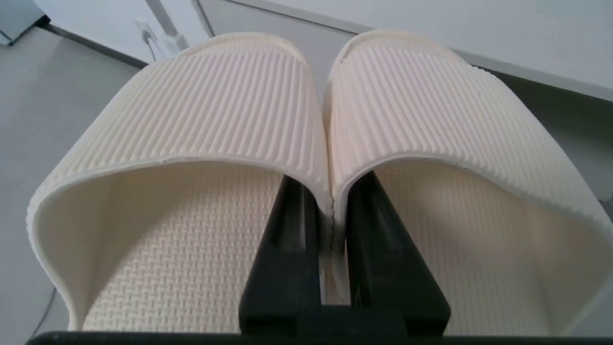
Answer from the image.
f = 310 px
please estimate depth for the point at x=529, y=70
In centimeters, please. 26 cm
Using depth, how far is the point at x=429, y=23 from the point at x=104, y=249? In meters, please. 0.31 m
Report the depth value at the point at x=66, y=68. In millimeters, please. 1649 mm
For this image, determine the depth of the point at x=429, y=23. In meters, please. 0.29 m
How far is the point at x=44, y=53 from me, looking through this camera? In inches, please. 67 in
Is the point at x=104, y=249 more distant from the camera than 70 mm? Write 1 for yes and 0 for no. 1
